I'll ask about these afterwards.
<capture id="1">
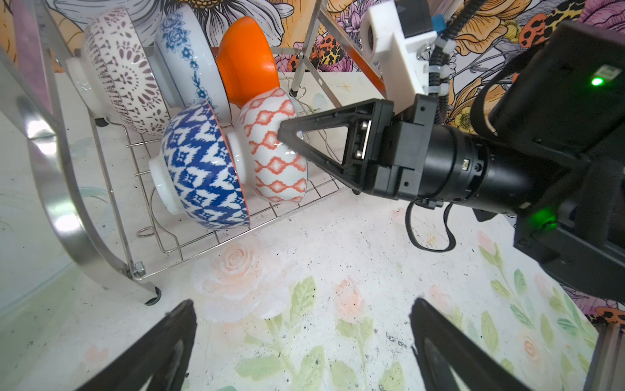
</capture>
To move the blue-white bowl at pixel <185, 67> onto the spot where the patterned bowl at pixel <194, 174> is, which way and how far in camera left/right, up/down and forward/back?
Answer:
Right by 35 millimetres / down by 98 millimetres / back by 54 millimetres.
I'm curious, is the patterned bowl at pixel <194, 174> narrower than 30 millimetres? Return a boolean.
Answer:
False
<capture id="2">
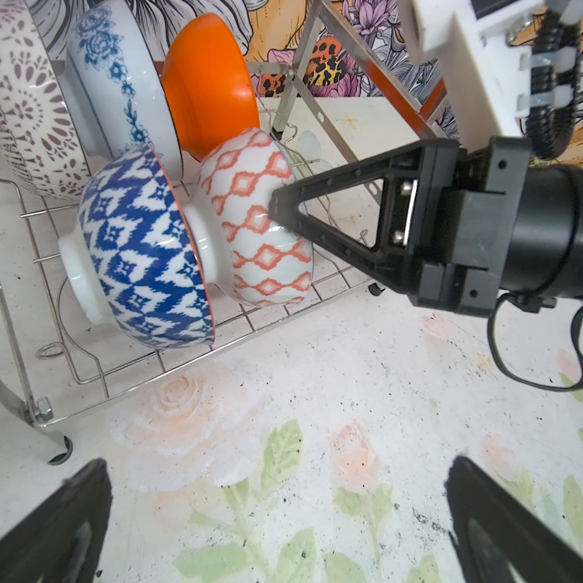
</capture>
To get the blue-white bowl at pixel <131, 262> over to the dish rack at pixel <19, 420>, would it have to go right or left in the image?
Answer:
Left.
